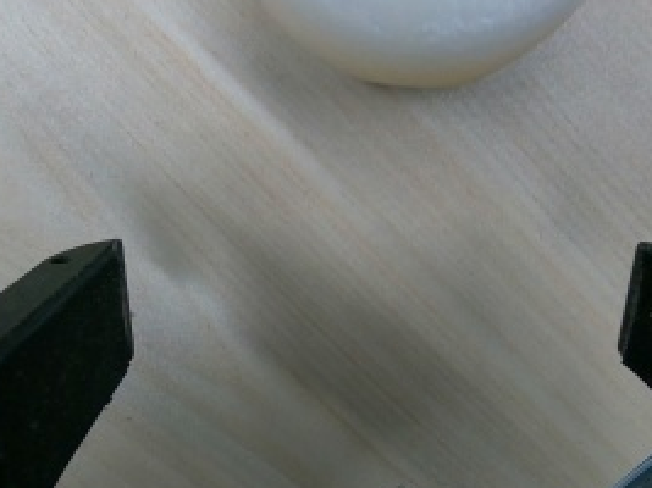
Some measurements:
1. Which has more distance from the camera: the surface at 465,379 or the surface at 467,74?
The surface at 465,379.
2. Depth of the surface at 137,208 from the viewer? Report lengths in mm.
121 mm.
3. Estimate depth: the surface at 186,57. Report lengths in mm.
113 mm.
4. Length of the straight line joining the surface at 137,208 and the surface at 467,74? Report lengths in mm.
78 mm.
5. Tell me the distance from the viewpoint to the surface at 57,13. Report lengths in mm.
110 mm.
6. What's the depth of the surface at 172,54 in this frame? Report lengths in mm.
112 mm.
